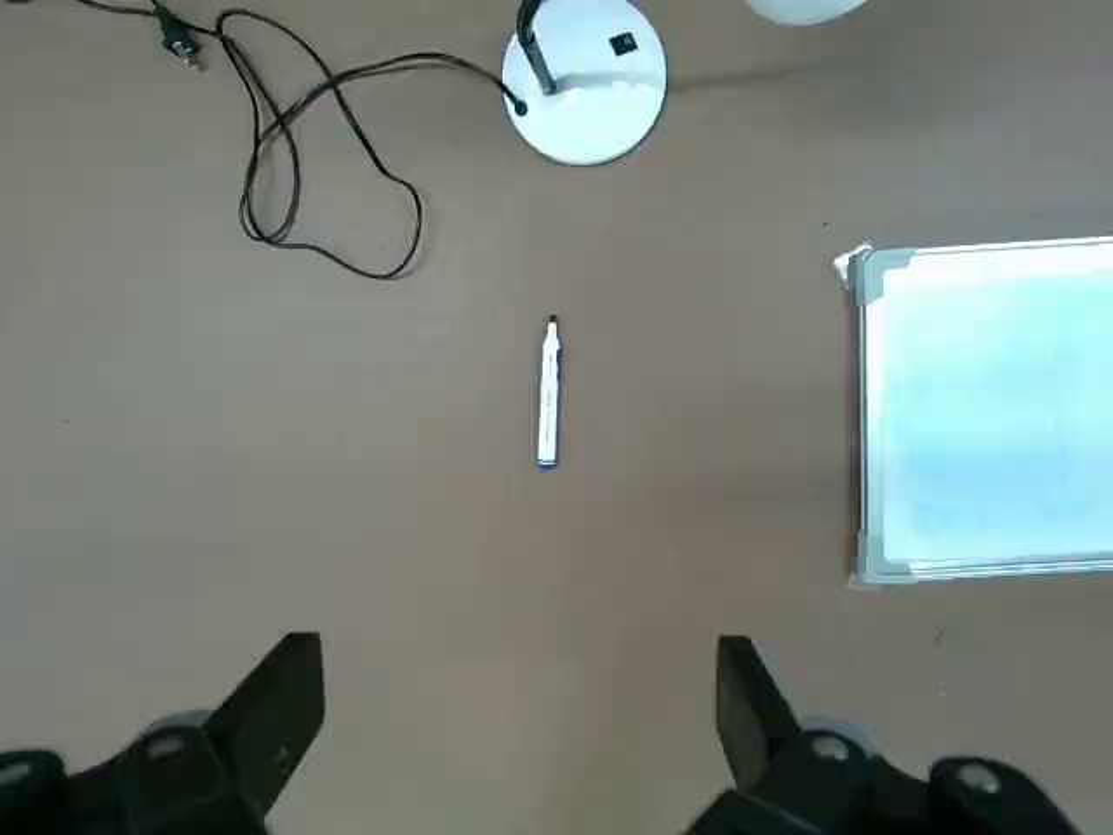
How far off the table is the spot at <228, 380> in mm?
~0 mm
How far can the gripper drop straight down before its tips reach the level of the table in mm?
~460 mm
